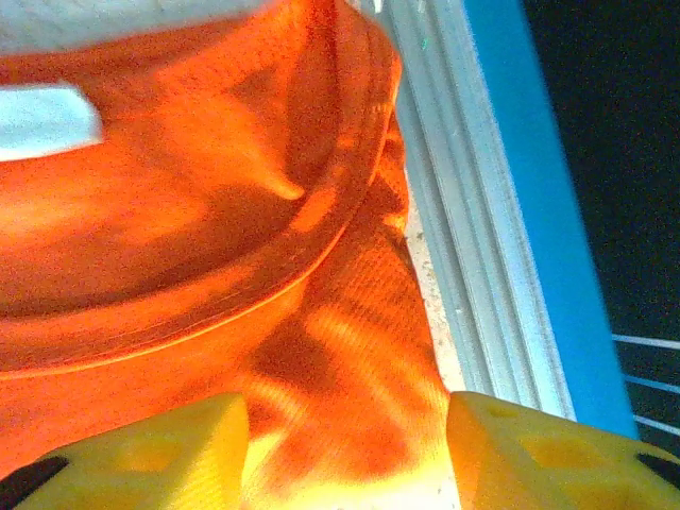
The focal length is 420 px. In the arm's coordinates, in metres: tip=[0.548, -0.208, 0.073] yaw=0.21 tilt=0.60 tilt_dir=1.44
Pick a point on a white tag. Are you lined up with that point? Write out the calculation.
White tag: pixel (43, 119)
Going straight down, the gripper lands at: (330, 393)
Offset right in the image ~ -0.071 m
Offset up in the image ~ 0.069 m
Image right, in the arm's axes = (cos(yaw), sin(yaw)) = (cos(0.21), sin(0.21)) = (0.978, 0.208)
Image up, in the arm's axes = (-sin(yaw), cos(yaw)) = (-0.208, 0.978)
Move = offset right * image right + offset up * image up = -0.071 * (0.978, 0.208) + 0.069 * (-0.208, 0.978) = (-0.084, 0.053) m
Goal = tip + move = (0.548, -0.208) + (-0.084, 0.053) = (0.464, -0.155) m
Length of the move = sqrt((-0.084)**2 + 0.053**2) = 0.099 m
Lined up (within 0.02 m)? 0.099 >= 0.02, so no
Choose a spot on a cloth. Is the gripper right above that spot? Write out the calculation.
Cloth: pixel (213, 223)
Going straight down, the gripper lands at: (330, 393)
Offset right in the image ~ -0.032 m
Offset up in the image ~ 0.047 m
Image right, in the arm's axes = (cos(yaw), sin(yaw)) = (cos(0.21), sin(0.21)) = (0.978, 0.208)
Image up, in the arm's axes = (-sin(yaw), cos(yaw)) = (-0.208, 0.978)
Move = offset right * image right + offset up * image up = -0.032 * (0.978, 0.208) + 0.047 * (-0.208, 0.978) = (-0.041, 0.039) m
Goal = tip + move = (0.548, -0.208) + (-0.041, 0.039) = (0.507, -0.169) m
Length of the move = sqrt((-0.041)**2 + 0.039**2) = 0.057 m
Lined up (within 0.02 m)? 0.057 >= 0.02, so no
